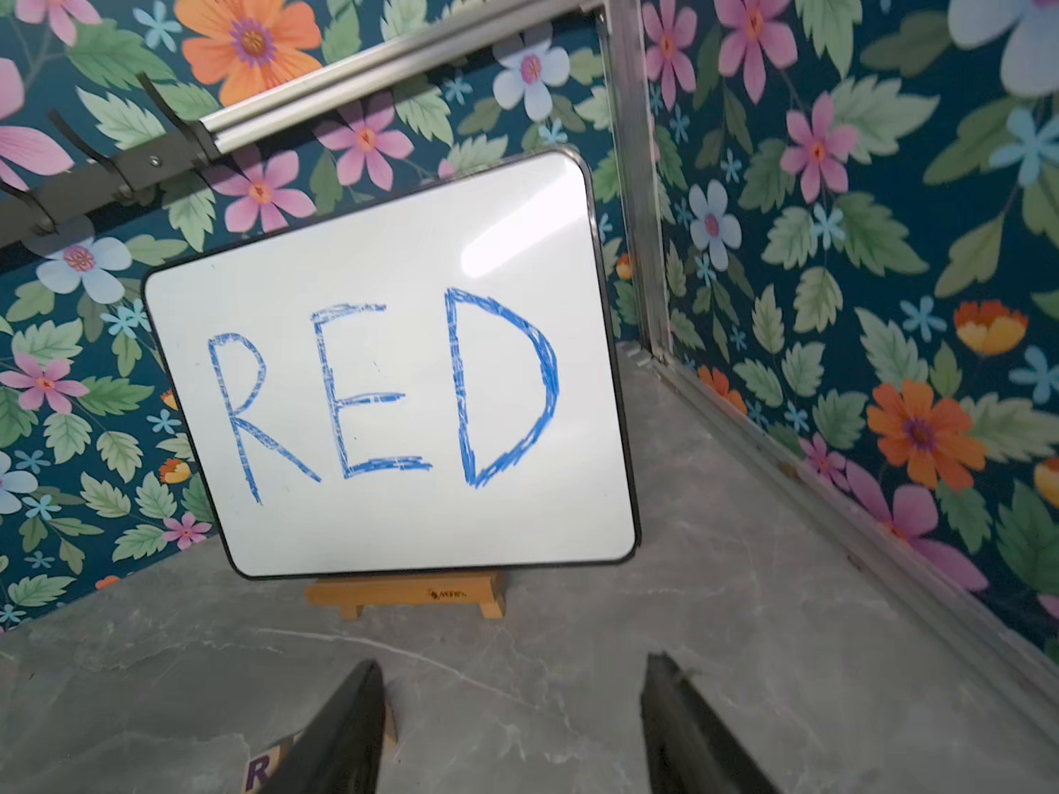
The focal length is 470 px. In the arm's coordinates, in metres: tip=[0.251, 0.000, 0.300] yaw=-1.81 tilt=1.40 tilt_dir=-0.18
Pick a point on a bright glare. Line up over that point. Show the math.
Bright glare: pixel (555, 207)
Where the gripper would land: below the picture
Gap right in the picture ~ 0.036 m
Gap up in the picture ~ 0.297 m
Picture right, in the arm's axes = (cos(yaw), sin(yaw)) = (cos(-1.81), sin(-1.81)) = (-0.237, -0.972)
Picture up, in the arm's axes = (-sin(yaw), cos(yaw)) = (0.972, -0.237)
Move = gap right * picture right + gap up * picture up = 0.036 * (-0.237, -0.972) + 0.297 * (0.972, -0.237) = (0.280, -0.105) m
Target = tip + move = (0.251, 0.000) + (0.280, -0.105) = (0.531, -0.105) m
Distance to move = sqrt(0.280**2 + (-0.105)**2) = 0.299 m
Lined up already (within 0.02 m)? 0.299 >= 0.02, so no
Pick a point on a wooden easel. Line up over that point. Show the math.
Wooden easel: pixel (479, 586)
Where the gripper would land: below the picture
Gap right in the picture ~ -0.094 m
Gap up in the picture ~ 0.189 m
Picture right, in the arm's axes = (cos(yaw), sin(yaw)) = (cos(-1.81), sin(-1.81)) = (-0.237, -0.972)
Picture up, in the arm's axes = (-sin(yaw), cos(yaw)) = (0.972, -0.237)
Move = gap right * picture right + gap up * picture up = -0.094 * (-0.237, -0.972) + 0.189 * (0.972, -0.237) = (0.206, 0.047) m
Target = tip + move = (0.251, 0.000) + (0.206, 0.047) = (0.457, 0.047) m
Distance to move = sqrt(0.206**2 + 0.047**2) = 0.211 m
Lined up already (within 0.02 m)? 0.211 >= 0.02, so no
